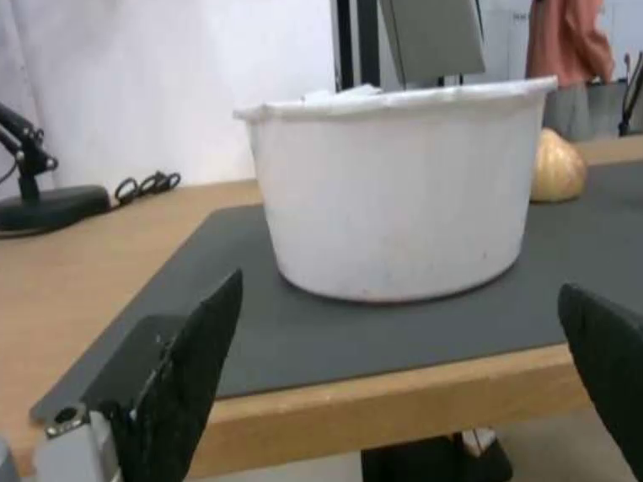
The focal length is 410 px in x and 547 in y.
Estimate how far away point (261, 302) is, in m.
0.290
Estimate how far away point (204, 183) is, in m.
0.801
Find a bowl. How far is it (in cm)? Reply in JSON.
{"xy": [393, 195], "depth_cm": 24.1}
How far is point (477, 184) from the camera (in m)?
0.255
